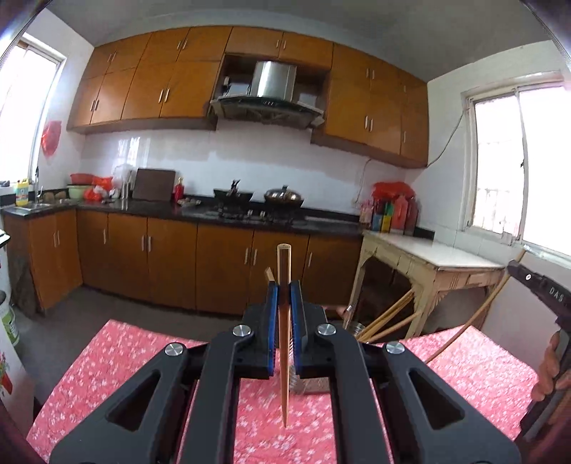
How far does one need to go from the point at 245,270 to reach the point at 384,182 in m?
1.57

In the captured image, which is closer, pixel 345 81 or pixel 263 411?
pixel 263 411

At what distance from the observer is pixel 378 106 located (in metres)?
1.54

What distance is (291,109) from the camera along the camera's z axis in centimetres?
139.9

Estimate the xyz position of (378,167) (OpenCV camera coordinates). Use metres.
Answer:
(0.939, -0.651, 2.021)

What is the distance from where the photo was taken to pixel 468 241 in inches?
48.30

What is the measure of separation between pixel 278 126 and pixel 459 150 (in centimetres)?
161.1

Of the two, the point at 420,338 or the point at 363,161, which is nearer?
the point at 420,338

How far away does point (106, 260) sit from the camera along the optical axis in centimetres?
126.1

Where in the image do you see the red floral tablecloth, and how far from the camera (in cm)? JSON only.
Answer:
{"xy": [125, 357], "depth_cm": 30.5}

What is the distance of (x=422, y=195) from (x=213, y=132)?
202.1 cm

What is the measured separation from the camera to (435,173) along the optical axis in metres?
1.62

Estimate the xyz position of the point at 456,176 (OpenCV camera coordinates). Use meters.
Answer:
(1.409, -0.458, 1.356)

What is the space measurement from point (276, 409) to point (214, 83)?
183.9cm

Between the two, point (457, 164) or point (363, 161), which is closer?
point (457, 164)

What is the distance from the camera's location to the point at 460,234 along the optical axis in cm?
131.4

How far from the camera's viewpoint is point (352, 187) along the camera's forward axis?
2.02 metres

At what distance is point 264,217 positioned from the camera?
60.62 inches

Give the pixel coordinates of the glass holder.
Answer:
(357, 330)
